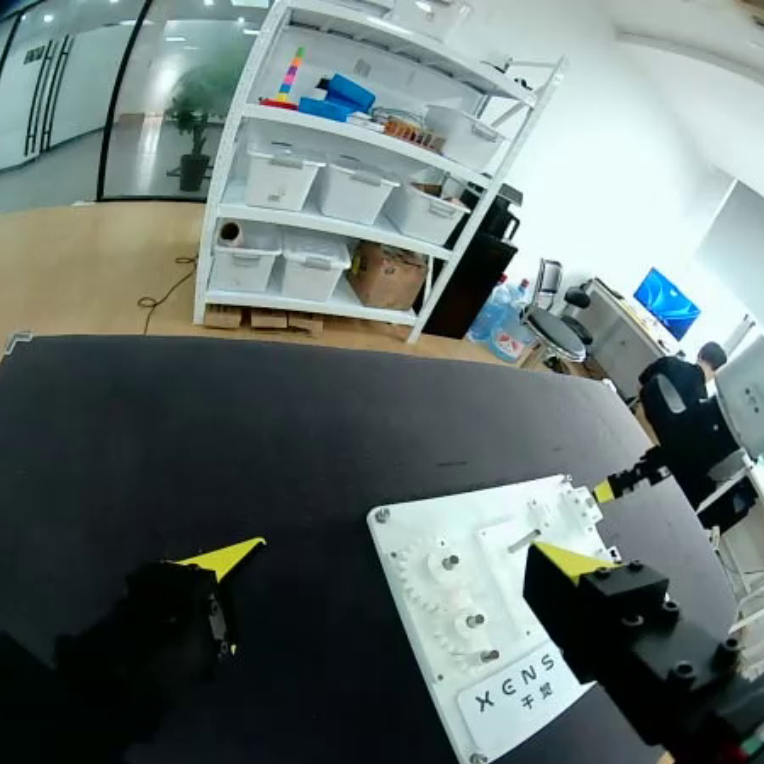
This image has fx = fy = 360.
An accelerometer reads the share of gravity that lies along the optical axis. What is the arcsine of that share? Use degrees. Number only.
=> 37
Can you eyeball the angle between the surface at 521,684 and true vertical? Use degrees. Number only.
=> 89
